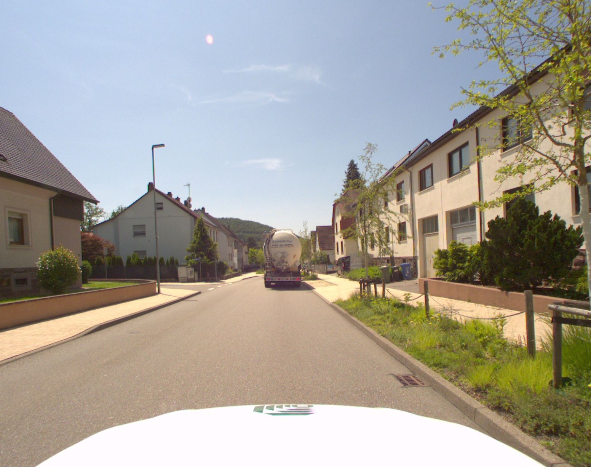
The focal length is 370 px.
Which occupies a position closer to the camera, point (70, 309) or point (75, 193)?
point (70, 309)

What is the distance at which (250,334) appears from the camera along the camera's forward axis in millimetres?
8196

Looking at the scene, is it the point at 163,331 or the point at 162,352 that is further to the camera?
the point at 163,331

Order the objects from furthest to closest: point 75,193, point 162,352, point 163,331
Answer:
point 75,193 → point 163,331 → point 162,352

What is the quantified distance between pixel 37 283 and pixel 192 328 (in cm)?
1024

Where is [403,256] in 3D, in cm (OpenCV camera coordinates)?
(752, 168, 2645)

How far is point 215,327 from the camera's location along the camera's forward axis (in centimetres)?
919

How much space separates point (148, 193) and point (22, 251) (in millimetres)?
28955

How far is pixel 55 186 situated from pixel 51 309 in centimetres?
849

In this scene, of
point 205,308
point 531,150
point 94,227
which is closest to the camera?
point 531,150

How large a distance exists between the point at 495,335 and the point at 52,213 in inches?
710

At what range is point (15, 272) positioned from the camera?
1382cm

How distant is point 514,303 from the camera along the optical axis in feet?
31.2

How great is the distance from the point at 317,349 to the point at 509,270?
6.08 meters

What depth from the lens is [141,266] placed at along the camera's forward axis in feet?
111

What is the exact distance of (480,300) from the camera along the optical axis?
11.1 m

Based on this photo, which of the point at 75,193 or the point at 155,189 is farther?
the point at 155,189

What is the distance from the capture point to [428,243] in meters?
22.8

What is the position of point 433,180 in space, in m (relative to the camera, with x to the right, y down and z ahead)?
(7.69, -2.83, 21.45)

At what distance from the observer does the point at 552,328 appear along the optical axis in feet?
12.3

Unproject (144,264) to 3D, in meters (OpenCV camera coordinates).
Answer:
(-14.22, 2.87, 33.72)

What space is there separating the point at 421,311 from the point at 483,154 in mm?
5764

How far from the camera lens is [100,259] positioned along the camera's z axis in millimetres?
34005
